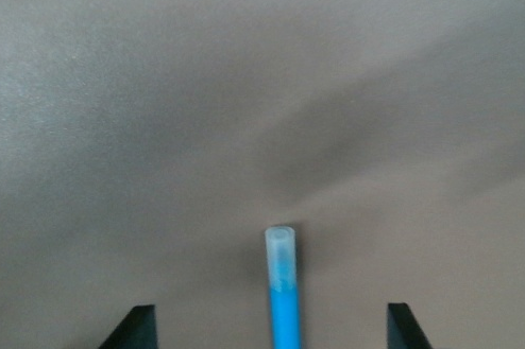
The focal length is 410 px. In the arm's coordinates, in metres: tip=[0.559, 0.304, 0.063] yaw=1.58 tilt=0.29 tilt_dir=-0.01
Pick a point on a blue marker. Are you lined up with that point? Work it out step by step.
Blue marker: at (285, 326)
Going straight down, the gripper lands at: (278, 223)
Offset right in the image ≈ 0.002 m
Offset up in the image ≈ -0.062 m
Image right, in the arm's axes = (cos(yaw), sin(yaw)) = (cos(1.58), sin(1.58)) = (-0.009, 1.000)
Image up, in the arm's axes = (-sin(yaw), cos(yaw)) = (-1.000, -0.009)
Move = offset right × image right + offset up × image up = 0.002 × (-0.009, 1.000) + (-0.062) × (-1.000, -0.009) = (0.062, 0.003) m
Goal = tip + move = (0.559, 0.304) + (0.062, 0.003) = (0.621, 0.307) m
Distance to move = √(0.062² + 0.003²) = 0.062 m
Lined up (within 0.02 m)? 0.062 ≥ 0.02, so no
